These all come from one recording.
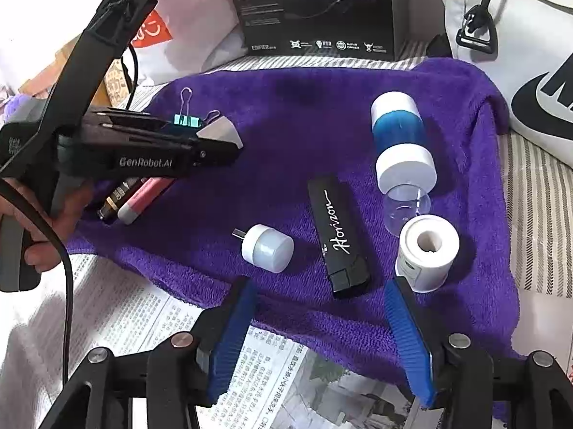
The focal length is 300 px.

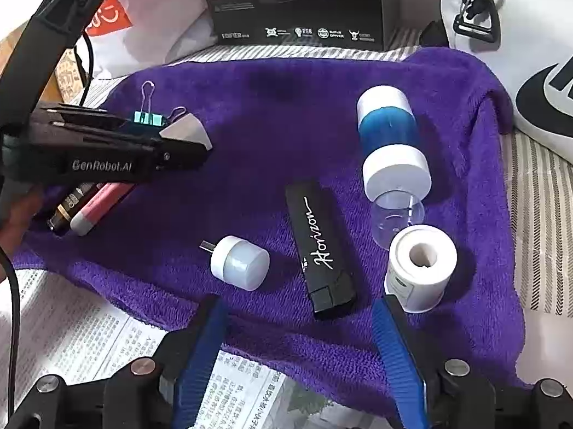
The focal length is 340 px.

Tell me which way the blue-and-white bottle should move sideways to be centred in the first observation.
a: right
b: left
b
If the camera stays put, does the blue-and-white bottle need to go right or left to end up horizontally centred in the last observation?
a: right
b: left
b
